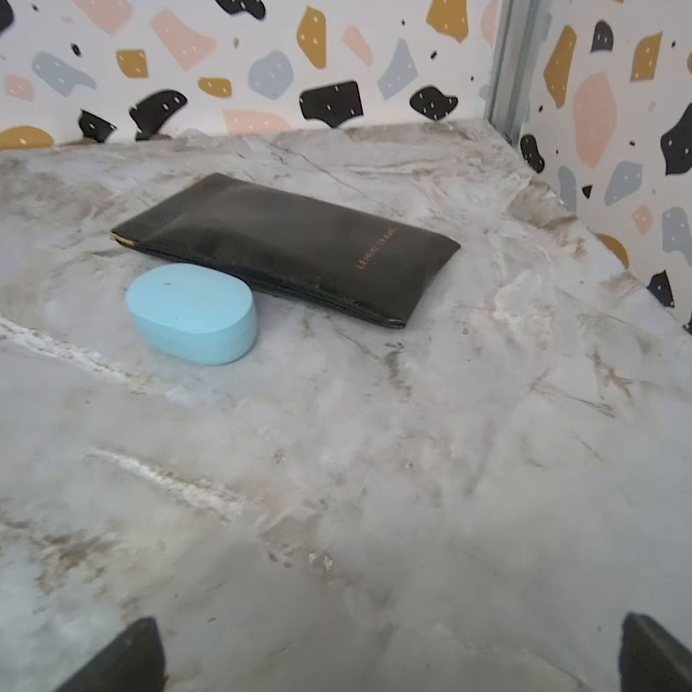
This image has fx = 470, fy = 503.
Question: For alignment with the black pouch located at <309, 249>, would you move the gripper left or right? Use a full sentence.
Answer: To center on the black pouch located at <309, 249>, the arm must translate left.

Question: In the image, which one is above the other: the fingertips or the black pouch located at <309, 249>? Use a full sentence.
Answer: The black pouch located at <309, 249> appears above the fingertips in the image.

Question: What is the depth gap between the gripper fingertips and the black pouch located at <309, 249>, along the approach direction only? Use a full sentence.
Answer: Along the gripper's pointing direction, the black pouch located at <309, 249> lies ahead of the fingertips by 17.9 cm.

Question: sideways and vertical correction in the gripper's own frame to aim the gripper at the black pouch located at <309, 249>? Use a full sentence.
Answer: The sideways and vertical offset from the gripper's axis to the black pouch located at <309, 249> is 4.6 cm left and 3.4 cm up.

